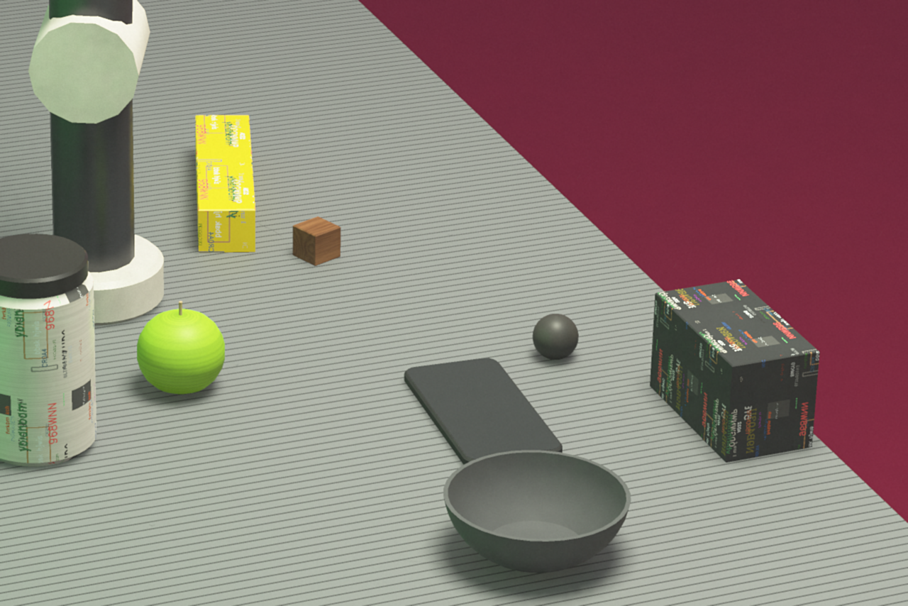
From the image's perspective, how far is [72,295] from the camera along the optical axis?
2342 mm

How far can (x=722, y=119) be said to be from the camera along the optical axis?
16.585ft

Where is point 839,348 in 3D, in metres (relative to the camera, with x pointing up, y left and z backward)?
(-0.058, -0.486, -4.392)

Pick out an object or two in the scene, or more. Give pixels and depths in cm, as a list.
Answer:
- bowl (536, 508): 233.1 cm
- phone (479, 409): 246.3 cm

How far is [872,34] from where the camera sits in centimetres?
537.7

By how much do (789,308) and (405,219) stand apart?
1.787 meters

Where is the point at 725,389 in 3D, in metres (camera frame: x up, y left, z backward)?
(-0.059, -0.187, -2.400)

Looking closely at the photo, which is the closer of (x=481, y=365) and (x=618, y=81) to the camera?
(x=481, y=365)

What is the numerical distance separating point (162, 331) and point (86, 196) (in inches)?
6.03

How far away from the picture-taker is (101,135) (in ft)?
8.331

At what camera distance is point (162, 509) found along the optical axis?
2337 mm

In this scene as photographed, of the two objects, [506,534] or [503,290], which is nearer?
[506,534]

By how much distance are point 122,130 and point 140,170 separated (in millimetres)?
295

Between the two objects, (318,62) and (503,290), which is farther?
(318,62)

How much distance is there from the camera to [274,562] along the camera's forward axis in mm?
2278

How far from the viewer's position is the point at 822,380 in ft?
14.141

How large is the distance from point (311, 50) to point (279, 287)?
48.6 cm

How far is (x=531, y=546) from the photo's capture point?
2.229 metres
